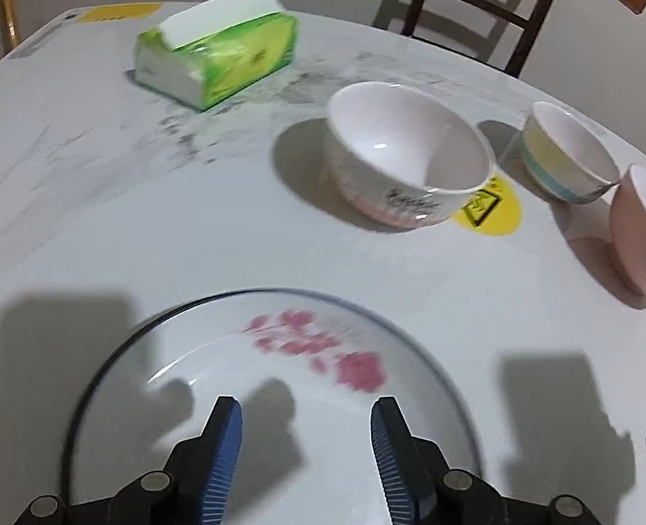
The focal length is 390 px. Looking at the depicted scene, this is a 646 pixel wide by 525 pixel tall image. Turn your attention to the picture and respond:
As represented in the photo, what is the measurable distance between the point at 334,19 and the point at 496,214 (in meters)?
0.38

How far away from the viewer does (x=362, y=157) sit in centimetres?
20.7

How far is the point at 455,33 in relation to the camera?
94.5 cm

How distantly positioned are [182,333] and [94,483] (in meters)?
0.08

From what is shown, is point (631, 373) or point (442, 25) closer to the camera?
point (631, 373)

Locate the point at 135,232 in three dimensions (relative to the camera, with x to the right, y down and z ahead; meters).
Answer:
(-0.119, -0.021, 0.227)

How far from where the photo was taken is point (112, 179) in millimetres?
248

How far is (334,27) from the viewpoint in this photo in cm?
46.1

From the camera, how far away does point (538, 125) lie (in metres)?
0.30

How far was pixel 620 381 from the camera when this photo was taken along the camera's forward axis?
0.24 meters

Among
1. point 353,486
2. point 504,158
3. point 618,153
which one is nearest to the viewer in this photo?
point 353,486

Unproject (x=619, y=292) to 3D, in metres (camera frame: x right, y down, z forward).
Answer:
(0.286, 0.018, 0.292)

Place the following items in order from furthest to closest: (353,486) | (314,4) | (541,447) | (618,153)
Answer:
(314,4)
(618,153)
(541,447)
(353,486)

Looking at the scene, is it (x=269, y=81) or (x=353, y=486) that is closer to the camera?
(x=353, y=486)

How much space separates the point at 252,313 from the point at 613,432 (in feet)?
0.90

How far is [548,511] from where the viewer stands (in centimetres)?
6.1

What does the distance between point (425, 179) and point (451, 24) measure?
3.073ft

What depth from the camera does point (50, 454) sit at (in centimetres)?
14.4

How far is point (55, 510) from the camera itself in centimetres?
5.4

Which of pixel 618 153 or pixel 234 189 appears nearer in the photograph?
pixel 234 189

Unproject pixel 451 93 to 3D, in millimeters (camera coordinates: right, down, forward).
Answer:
(151, -202, 411)

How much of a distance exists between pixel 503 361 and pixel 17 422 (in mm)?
293

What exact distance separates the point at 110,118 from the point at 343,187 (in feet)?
0.71
